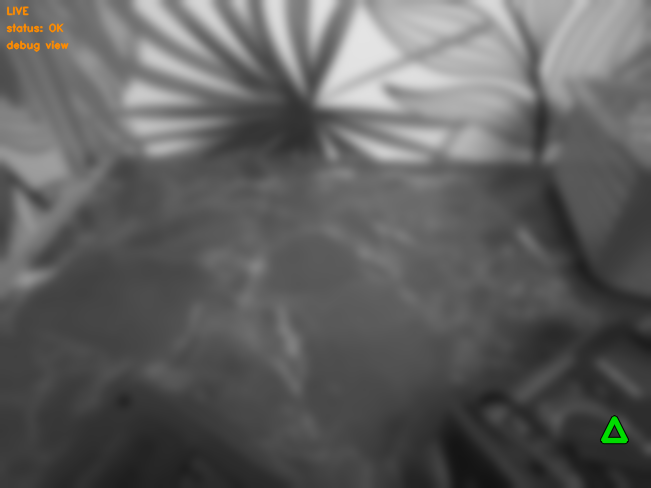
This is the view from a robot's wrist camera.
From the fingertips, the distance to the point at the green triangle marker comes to 0.171 m.
